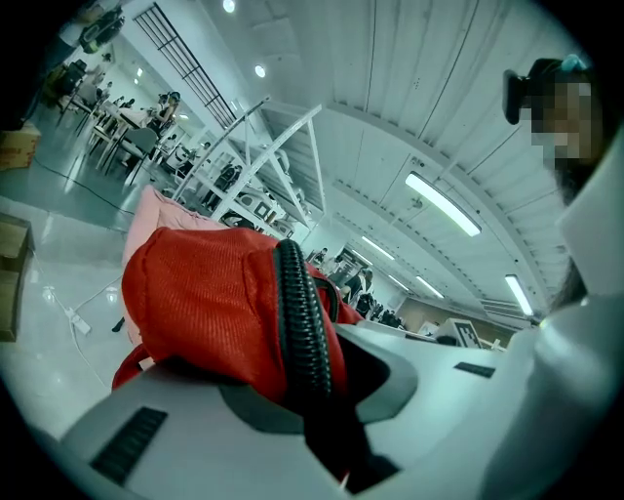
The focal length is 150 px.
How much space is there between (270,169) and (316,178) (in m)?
0.700

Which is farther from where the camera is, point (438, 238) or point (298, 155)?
point (438, 238)

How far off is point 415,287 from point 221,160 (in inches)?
305.73

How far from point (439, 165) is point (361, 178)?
5.513 ft

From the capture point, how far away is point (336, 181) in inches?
132.27

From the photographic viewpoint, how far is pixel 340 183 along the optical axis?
3337 mm

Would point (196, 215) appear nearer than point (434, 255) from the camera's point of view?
Yes

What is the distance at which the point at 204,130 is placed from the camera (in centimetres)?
372.8

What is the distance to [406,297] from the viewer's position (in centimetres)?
436.9

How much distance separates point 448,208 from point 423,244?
5.614 ft

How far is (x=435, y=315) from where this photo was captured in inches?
154.29

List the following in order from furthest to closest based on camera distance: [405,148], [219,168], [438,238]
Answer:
[219,168], [438,238], [405,148]

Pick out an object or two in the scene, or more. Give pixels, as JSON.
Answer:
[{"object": "black zip", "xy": [298, 321]}]

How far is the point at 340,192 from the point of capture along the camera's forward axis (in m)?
3.505

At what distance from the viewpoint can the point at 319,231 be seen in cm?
435.4

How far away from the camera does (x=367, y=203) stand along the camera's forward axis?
317.2 cm

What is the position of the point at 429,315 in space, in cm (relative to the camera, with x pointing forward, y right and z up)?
(399.6, 394.9, -221.7)

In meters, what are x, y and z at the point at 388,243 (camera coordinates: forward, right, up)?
(3.901, 2.134, 0.200)
